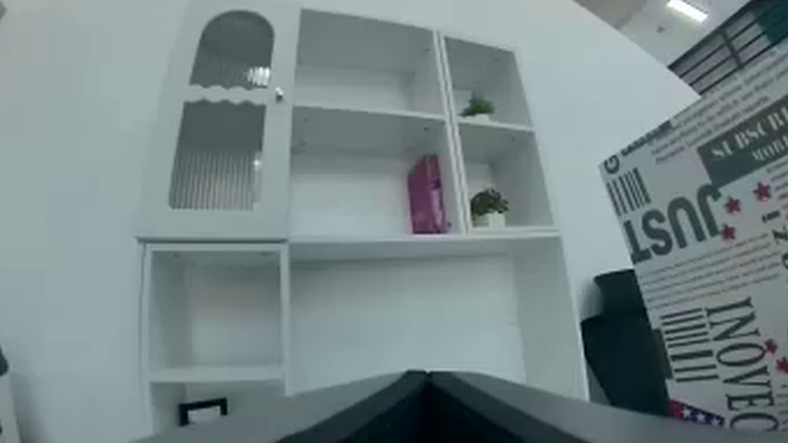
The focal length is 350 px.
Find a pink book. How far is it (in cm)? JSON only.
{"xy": [427, 209], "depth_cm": 92.8}
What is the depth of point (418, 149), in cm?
104.3
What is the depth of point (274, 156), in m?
0.699
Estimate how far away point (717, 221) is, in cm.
16.9
